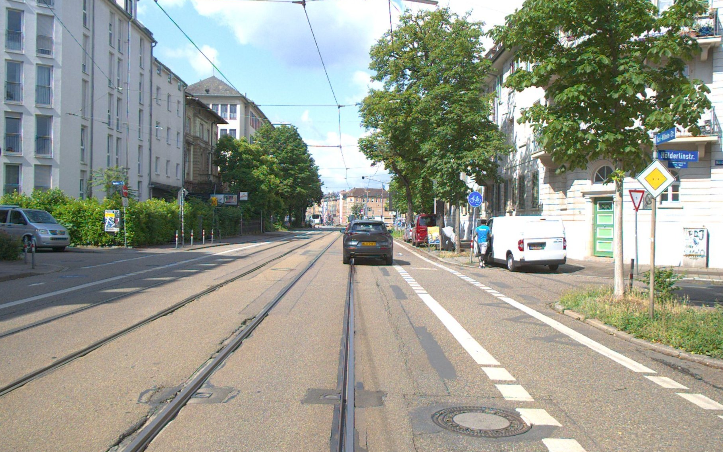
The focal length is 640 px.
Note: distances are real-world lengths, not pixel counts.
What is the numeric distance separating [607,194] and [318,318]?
60.7 feet

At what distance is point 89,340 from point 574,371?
5.77 metres

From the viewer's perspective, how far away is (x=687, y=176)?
77.1 feet

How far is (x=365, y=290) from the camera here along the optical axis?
14.2m

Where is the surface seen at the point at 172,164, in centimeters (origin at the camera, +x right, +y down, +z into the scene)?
(-1748, -546, 5947)

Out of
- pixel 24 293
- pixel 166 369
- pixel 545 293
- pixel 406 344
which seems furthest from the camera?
pixel 545 293

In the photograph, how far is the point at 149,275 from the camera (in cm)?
1754

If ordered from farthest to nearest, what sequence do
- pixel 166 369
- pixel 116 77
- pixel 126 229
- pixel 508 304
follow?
1. pixel 116 77
2. pixel 126 229
3. pixel 508 304
4. pixel 166 369

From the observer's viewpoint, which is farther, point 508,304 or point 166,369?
point 508,304

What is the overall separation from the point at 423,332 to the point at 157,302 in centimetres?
549

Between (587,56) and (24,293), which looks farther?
(24,293)

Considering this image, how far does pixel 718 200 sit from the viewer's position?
74.8 ft

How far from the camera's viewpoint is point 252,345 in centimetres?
786

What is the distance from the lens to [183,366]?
669 cm

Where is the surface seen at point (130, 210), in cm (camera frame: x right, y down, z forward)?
(-1149, -72, 3208)

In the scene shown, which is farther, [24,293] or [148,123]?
[148,123]

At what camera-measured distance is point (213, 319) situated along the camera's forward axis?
9770 mm

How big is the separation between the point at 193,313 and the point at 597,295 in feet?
24.1

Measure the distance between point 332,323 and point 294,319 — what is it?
0.73m

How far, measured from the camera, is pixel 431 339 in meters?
8.29

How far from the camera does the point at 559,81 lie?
1275 cm

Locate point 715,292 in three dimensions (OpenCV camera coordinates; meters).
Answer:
(8.53, 1.54, 15.34)

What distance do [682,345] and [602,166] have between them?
60.0 feet
